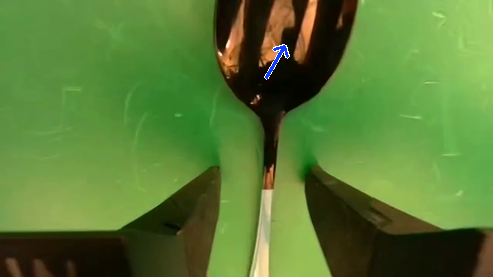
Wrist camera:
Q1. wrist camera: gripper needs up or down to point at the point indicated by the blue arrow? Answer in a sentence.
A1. Shift up, then it points at the point indicated by the blue arrow.

